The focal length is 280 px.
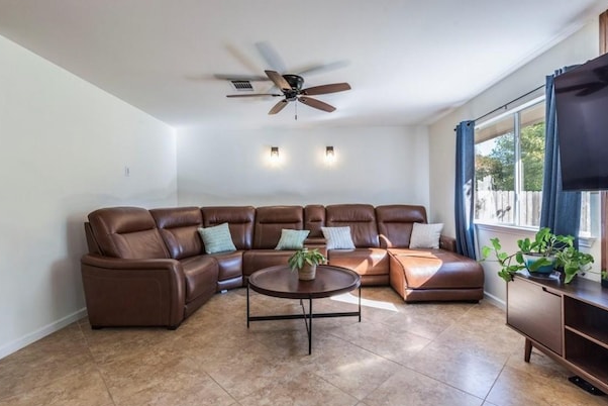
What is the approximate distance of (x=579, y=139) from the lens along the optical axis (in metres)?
1.76

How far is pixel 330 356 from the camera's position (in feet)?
7.01

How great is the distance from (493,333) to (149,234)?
146 inches

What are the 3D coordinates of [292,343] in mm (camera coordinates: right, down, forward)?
(-94, 1162, 2334)

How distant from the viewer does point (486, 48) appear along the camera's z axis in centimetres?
233

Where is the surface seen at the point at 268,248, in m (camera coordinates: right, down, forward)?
(-0.55, 0.70, 4.34)

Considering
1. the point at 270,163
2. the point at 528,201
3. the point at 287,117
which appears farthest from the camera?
the point at 270,163

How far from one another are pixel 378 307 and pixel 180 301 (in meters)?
2.02

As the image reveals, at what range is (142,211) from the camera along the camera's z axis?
344cm

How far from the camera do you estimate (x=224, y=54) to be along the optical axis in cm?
241

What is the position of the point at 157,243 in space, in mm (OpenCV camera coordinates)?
(-1785, 495, 3447)

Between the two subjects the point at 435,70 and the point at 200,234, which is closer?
the point at 435,70

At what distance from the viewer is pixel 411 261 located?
3209mm

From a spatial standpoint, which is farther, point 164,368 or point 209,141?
point 209,141

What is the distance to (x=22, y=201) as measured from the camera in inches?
93.8

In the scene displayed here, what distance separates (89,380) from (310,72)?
3.02 m

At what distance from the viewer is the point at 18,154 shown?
2.36 m

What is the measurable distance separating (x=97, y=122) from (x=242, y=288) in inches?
104

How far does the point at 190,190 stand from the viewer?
5182 millimetres

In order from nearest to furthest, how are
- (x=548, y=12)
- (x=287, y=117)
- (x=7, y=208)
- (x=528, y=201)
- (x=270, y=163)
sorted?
(x=548, y=12)
(x=7, y=208)
(x=528, y=201)
(x=287, y=117)
(x=270, y=163)

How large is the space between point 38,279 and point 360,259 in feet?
10.9

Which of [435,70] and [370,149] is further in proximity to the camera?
[370,149]

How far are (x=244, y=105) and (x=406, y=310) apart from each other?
320 cm
